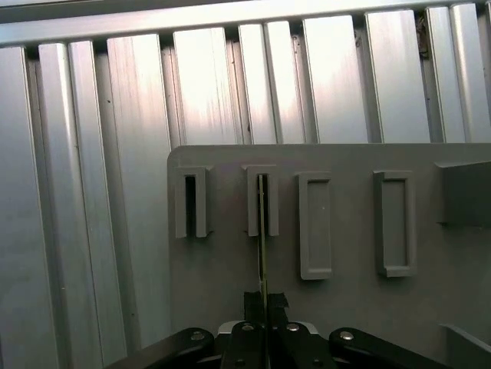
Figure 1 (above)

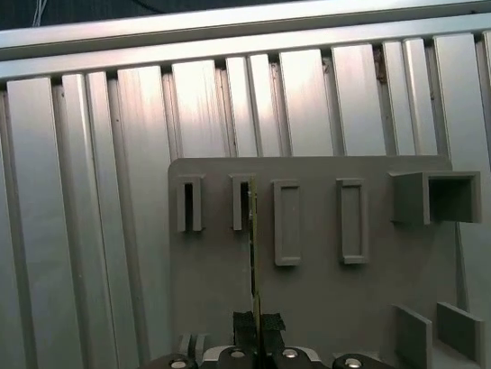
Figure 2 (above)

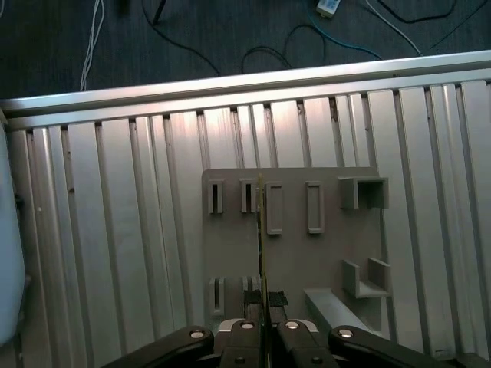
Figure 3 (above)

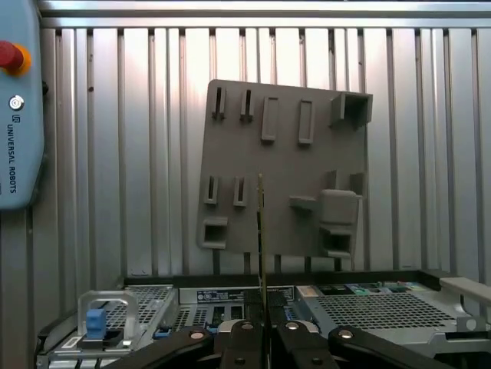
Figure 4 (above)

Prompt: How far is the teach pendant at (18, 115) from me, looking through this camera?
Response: It's roughly 34.8 cm from the lens.

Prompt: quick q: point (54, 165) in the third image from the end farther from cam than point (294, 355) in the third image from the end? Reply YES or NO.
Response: YES

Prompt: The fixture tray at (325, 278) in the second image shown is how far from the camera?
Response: Roughly 25.4 cm from the viewpoint.

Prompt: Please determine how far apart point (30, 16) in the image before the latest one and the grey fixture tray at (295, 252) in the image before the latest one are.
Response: Best guess: 144.7 cm.

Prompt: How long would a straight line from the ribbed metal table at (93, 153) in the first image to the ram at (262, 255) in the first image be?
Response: It comes to 11.6 cm.

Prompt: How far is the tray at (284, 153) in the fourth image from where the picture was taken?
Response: Maybe 39.1 cm.

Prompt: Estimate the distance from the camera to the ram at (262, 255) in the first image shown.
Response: The depth is 15.8 cm.

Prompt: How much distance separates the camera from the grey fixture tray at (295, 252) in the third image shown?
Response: The camera is 35.1 cm from the grey fixture tray at (295, 252) in the third image shown.

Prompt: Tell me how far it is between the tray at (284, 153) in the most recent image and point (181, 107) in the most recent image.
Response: 14.7 cm

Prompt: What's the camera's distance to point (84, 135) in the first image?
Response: Depth: 18.0 cm.

